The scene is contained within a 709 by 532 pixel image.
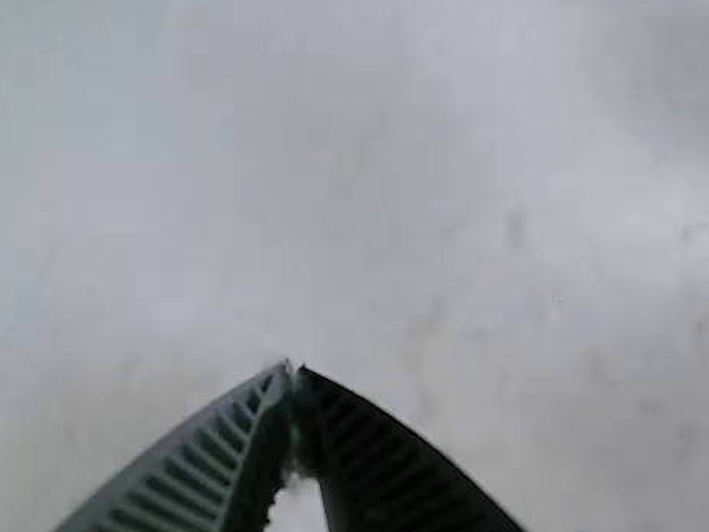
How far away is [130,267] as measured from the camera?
25.0 cm

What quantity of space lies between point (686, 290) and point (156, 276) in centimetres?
17.7

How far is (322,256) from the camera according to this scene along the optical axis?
0.24 m

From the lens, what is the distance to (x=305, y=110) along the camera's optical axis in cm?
28.3

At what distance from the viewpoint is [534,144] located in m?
0.26

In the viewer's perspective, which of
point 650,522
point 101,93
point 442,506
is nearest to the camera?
point 442,506

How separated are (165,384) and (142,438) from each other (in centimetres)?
1.8

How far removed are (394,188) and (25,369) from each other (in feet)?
0.47

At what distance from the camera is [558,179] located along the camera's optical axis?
24.8 cm

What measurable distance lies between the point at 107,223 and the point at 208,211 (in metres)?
0.04

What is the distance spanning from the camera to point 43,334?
0.24 meters

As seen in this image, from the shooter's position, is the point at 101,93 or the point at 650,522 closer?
the point at 650,522

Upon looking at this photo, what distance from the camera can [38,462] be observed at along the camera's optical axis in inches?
8.42

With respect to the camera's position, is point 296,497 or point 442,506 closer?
point 442,506

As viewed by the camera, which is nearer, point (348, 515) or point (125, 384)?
point (348, 515)

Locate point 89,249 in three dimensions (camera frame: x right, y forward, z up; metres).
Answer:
(-0.100, 0.257, 0.006)

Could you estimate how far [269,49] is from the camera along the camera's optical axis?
308 millimetres

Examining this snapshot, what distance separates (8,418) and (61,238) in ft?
0.23

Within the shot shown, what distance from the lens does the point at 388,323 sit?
0.739 ft

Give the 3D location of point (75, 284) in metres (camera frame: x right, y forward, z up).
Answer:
(-0.102, 0.249, -0.007)

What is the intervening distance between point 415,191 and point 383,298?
0.152 feet

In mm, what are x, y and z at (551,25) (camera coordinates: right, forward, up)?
(83, 293, 102)

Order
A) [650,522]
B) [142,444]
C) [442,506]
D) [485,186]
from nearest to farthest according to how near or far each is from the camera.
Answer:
[442,506] → [650,522] → [142,444] → [485,186]
